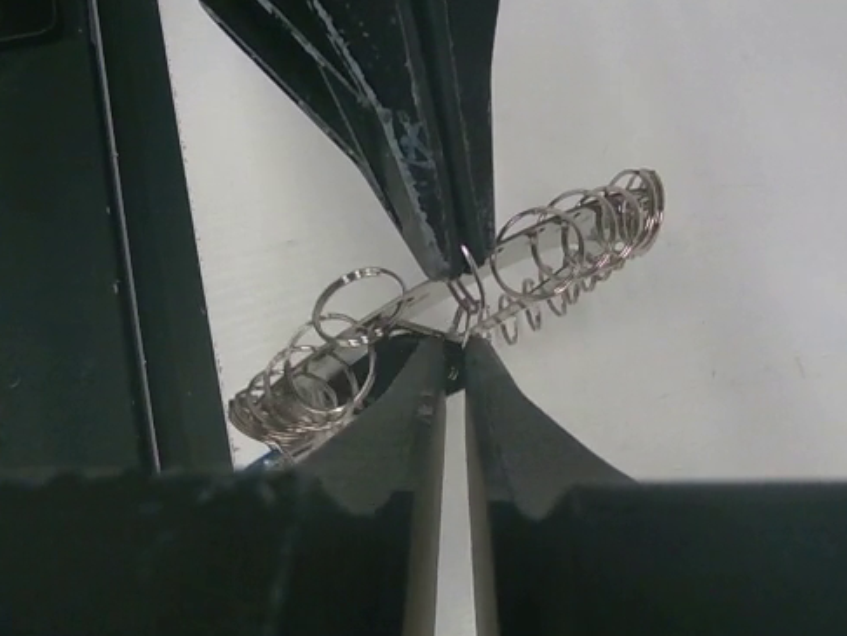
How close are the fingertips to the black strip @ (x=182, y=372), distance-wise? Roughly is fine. 21cm
